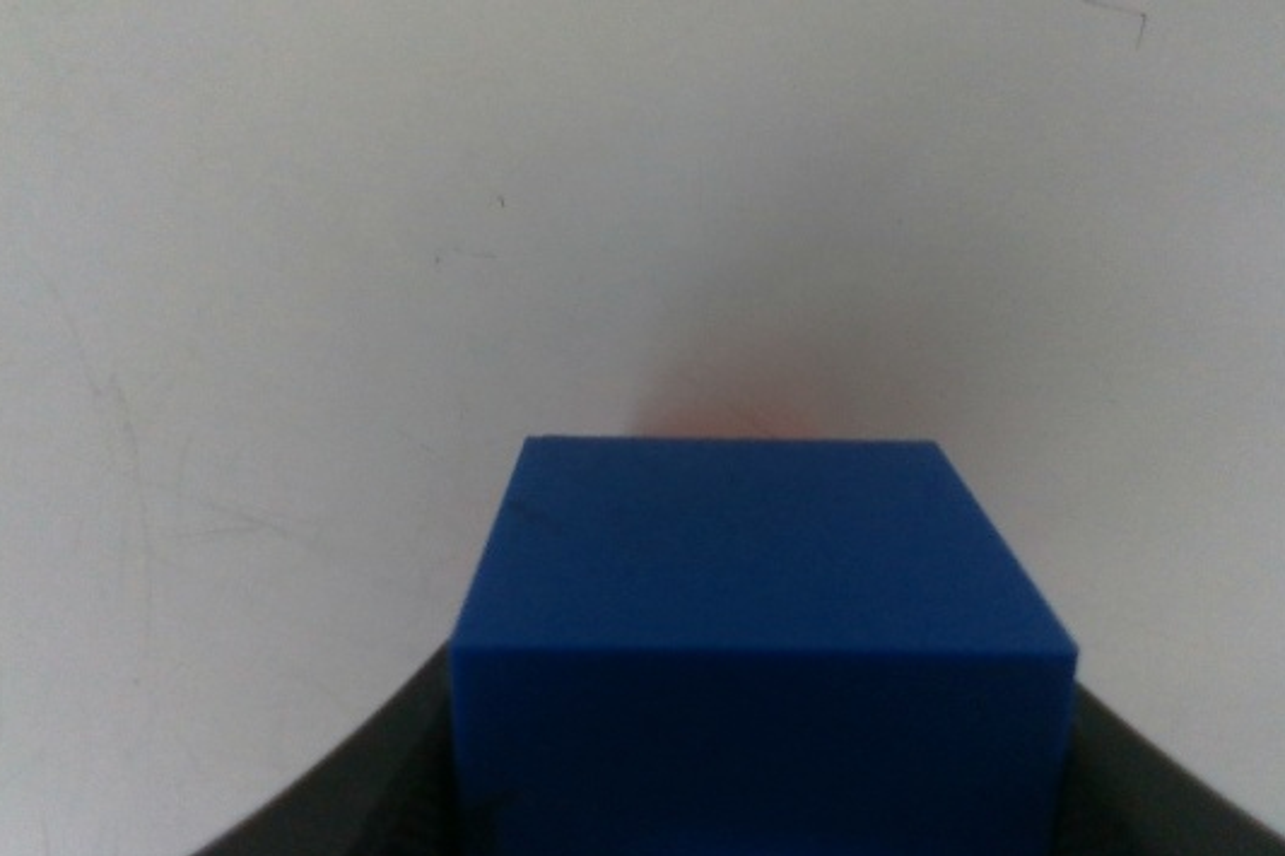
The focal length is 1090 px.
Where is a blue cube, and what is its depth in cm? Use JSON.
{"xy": [755, 640], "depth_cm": 10.0}
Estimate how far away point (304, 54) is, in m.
0.24
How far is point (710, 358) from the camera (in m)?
0.25
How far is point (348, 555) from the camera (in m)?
0.25
